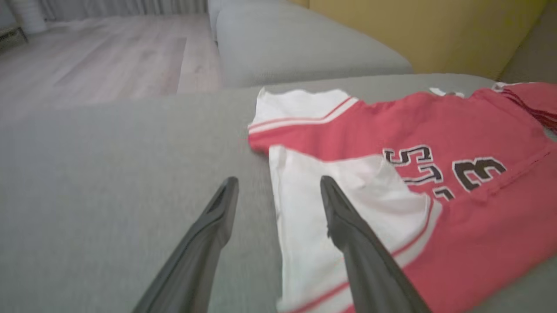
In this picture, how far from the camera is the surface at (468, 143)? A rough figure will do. It's 10 in away.
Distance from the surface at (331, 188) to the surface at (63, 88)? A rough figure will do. Estimated: 66 in.
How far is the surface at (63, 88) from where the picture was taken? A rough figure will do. Roughly 45 in.
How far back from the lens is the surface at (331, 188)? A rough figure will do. Approximately 4 in.
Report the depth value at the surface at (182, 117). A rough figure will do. Roughly 11 in.
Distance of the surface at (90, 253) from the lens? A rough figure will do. 6 in from the camera.
